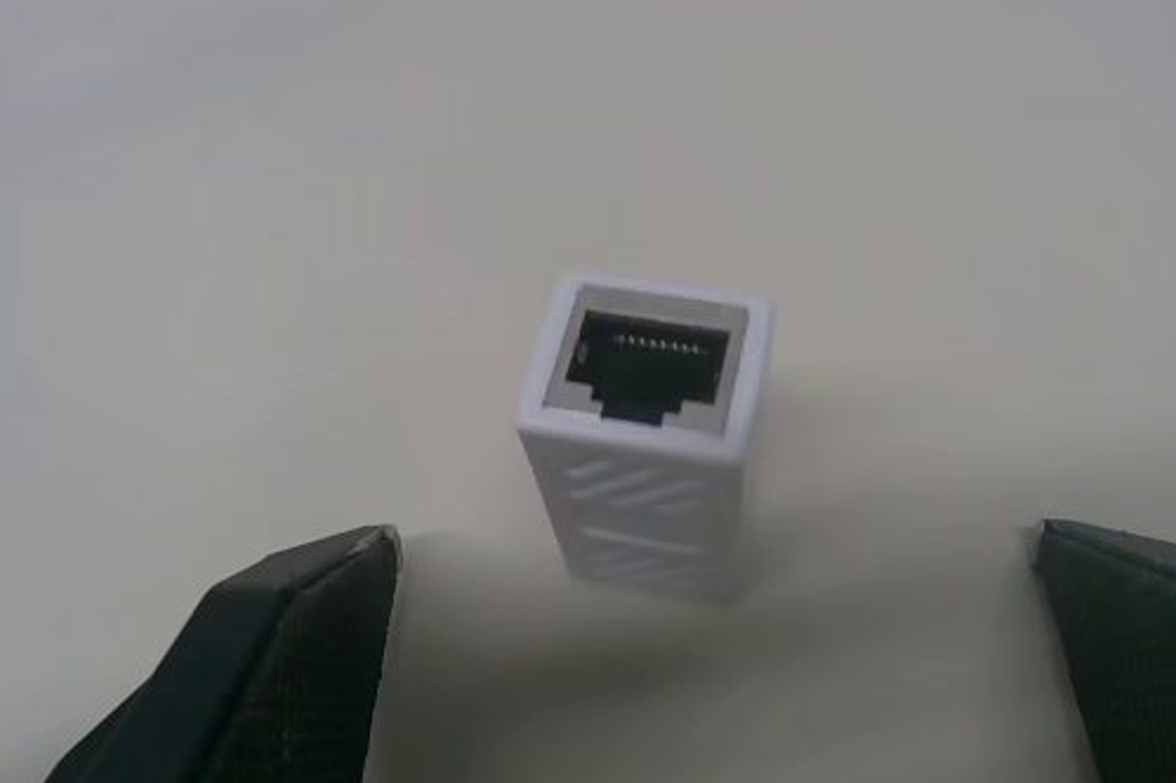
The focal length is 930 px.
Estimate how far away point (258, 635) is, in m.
0.068
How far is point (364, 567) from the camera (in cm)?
8.5
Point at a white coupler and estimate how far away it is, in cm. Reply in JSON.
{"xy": [646, 432], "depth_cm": 7.7}
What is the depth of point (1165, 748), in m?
0.075
